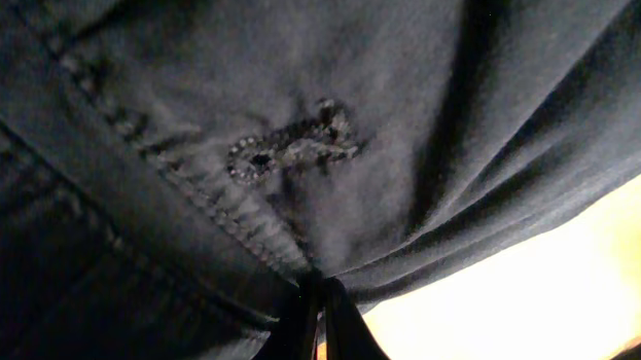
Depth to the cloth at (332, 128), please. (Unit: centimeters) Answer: 7.9 centimeters
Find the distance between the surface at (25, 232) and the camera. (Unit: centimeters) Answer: 6.3 centimeters
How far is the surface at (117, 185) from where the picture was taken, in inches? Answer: 2.8 inches
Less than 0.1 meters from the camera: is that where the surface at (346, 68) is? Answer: Yes
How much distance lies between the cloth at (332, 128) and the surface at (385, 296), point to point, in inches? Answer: 3.0 inches
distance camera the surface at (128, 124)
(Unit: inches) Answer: 2.6 inches
